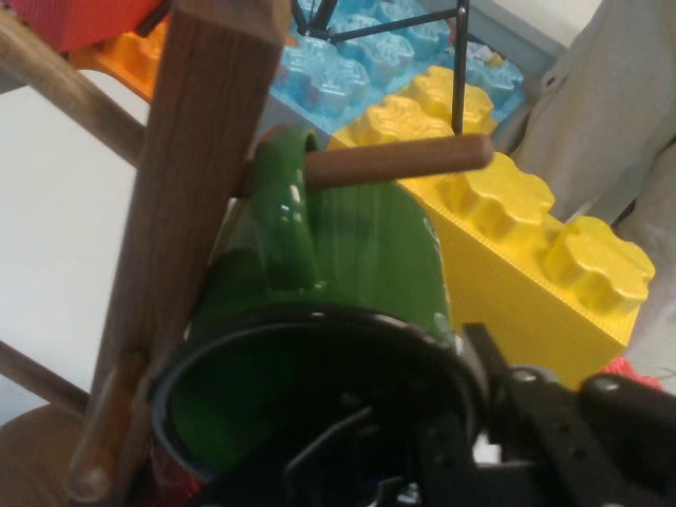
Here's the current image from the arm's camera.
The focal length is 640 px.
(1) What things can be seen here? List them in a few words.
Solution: Mug, wooden rack with pegs, large colorful toy bricks, black gripper, grey fabric
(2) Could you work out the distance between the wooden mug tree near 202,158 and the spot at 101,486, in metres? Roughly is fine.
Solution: The distance is about 0.08 m.
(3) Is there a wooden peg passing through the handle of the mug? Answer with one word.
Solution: Yes
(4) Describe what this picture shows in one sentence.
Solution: A green mug with a dark rim hangs by its handle from a peg on a wooden rack, with a black gripper at the bottom and big yellow and blue toy bricks behind it.
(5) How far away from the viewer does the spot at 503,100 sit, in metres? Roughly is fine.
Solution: Roughly 1.08 m.
